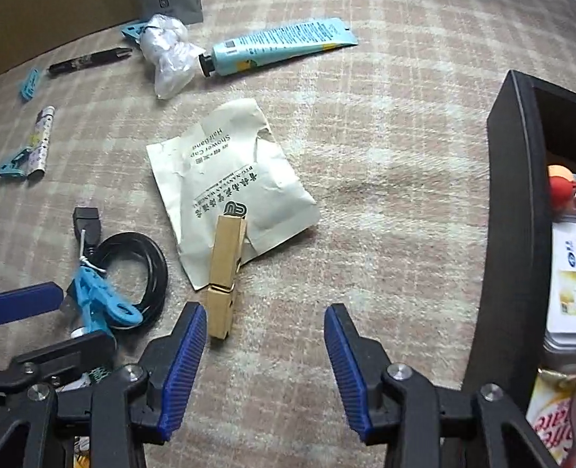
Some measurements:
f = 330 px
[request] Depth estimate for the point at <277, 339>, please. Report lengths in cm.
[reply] That's 15.4 cm.
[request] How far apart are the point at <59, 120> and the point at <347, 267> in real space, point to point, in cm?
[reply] Roughly 29.1 cm in a straight line.
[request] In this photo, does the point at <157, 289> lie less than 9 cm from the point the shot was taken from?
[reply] no
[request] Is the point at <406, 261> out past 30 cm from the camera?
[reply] no
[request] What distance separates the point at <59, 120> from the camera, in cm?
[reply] Looks like 24.3 cm.
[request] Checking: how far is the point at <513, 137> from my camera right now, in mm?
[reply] The point at <513, 137> sits about 129 mm away.
